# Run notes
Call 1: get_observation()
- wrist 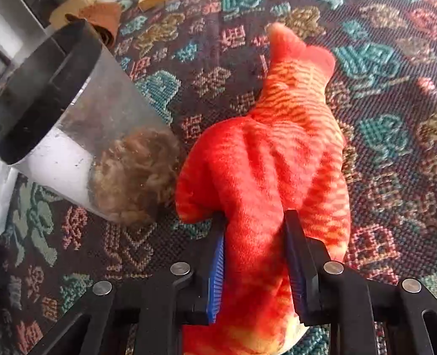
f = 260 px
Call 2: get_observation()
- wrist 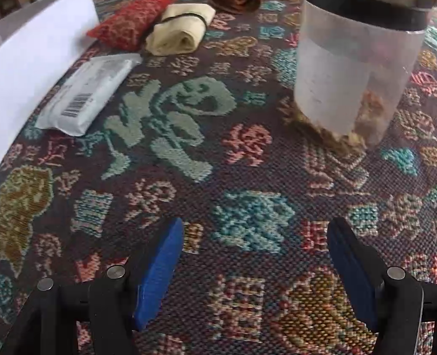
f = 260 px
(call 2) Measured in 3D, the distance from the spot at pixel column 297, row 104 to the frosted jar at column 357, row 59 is seventy-two millimetres.
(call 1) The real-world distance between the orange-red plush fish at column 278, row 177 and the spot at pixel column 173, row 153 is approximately eighty-nine millimetres.
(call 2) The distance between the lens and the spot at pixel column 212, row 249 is one hundred fifty-five millimetres.
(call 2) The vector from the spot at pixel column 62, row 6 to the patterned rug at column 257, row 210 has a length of three hundred sixty-two millimetres.
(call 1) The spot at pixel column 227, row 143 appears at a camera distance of one hundred twenty-two millimetres.
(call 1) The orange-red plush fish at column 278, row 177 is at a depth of one hundred eighteen millimetres.
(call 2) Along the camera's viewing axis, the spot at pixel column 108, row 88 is two hundred thirty-six millimetres out.
